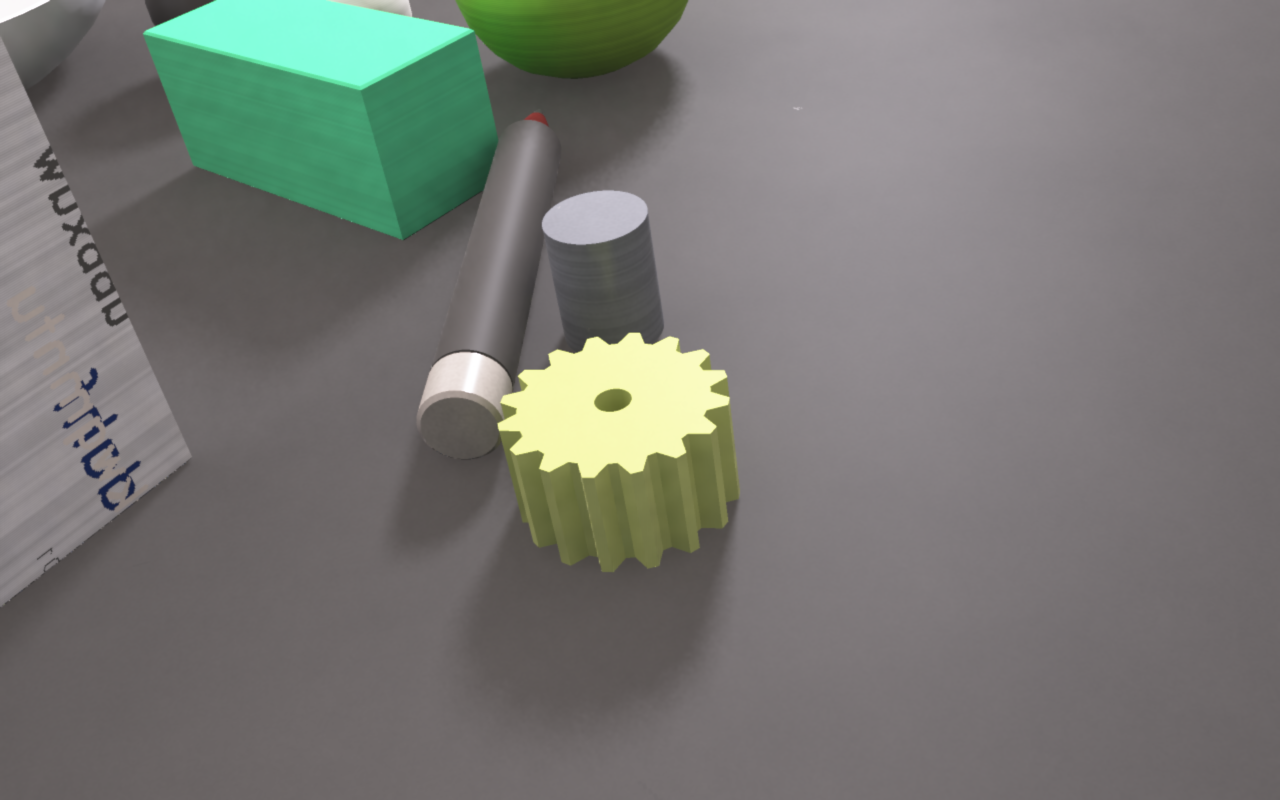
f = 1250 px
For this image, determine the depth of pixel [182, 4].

41.4cm.

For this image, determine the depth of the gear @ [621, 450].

21.5cm.

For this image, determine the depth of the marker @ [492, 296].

27.2cm.

